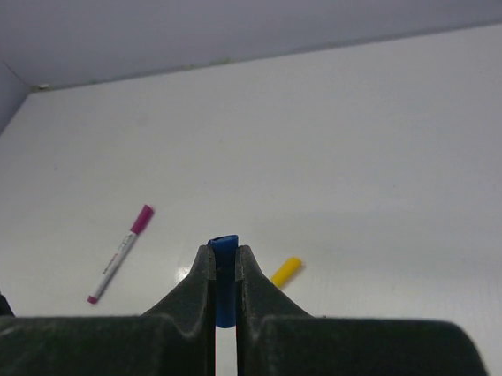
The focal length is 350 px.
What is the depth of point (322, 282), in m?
0.341
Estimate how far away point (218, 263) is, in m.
0.126
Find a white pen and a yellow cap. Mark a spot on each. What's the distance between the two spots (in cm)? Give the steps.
White pen: at (144, 218), depth ~ 45.5 cm
Yellow cap: at (292, 264), depth ~ 35.1 cm
Offset in the image plane ~ 18.1 cm
Depth offset = 45.5 - 35.1 = 10.4 cm
Straight-line distance = sqrt(offset in the image plane**2 + depth offset**2) = sqrt(18.1**2 + 10.4**2) = 20.9 cm
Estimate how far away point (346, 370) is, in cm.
3.2
